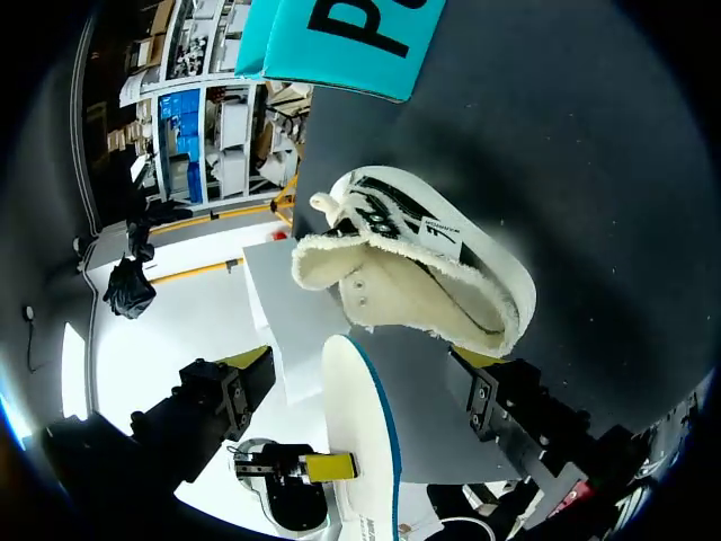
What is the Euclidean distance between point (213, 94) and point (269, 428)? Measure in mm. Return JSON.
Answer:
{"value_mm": 2560}
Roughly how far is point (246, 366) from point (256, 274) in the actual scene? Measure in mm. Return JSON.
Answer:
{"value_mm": 428}
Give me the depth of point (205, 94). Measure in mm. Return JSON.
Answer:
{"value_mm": 1178}
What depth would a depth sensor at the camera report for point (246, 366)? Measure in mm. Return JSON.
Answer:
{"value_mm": 81}
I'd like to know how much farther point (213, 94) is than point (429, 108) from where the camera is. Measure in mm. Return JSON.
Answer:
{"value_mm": 1115}
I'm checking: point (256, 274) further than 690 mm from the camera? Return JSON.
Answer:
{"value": false}
